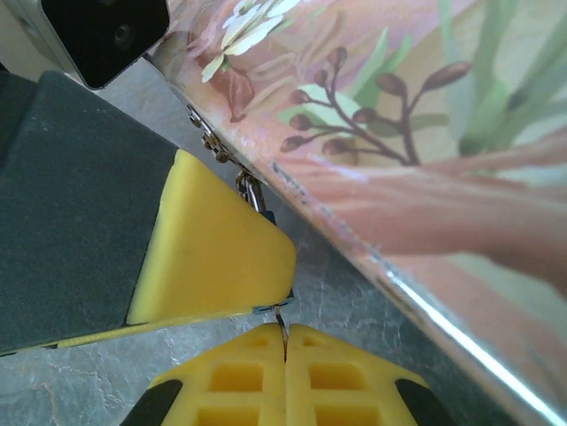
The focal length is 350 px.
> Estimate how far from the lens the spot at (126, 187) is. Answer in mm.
67 millimeters, roughly.
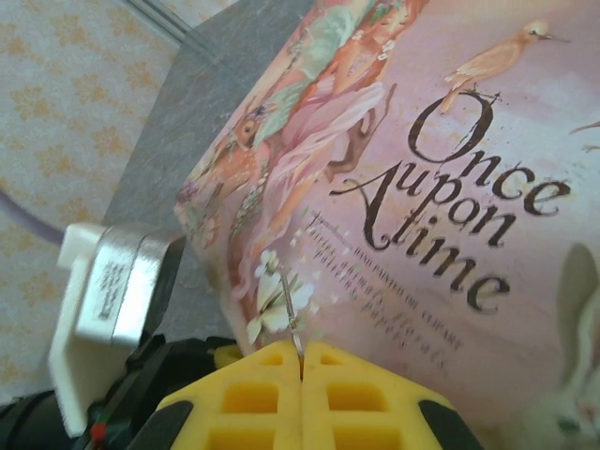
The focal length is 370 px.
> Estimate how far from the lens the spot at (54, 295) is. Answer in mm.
639 millimeters, roughly.
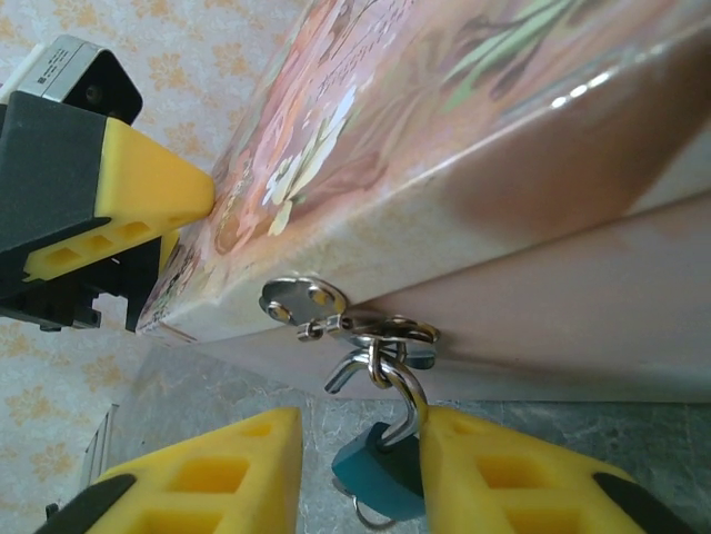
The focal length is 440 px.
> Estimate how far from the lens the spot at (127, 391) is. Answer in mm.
647 millimeters, roughly.
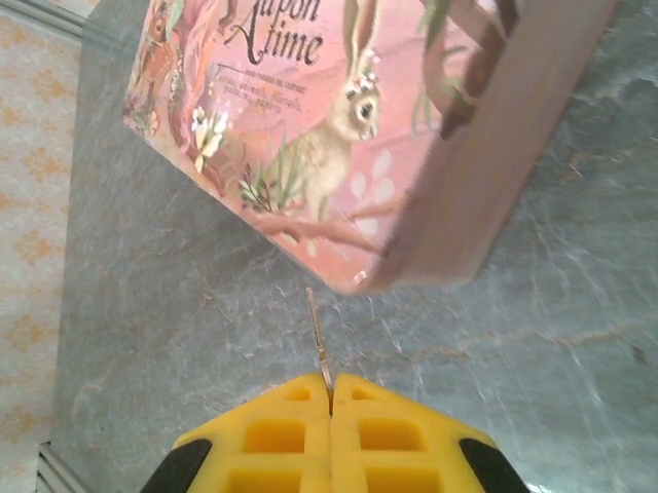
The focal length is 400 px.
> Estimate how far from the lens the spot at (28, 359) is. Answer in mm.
650 millimeters, roughly.
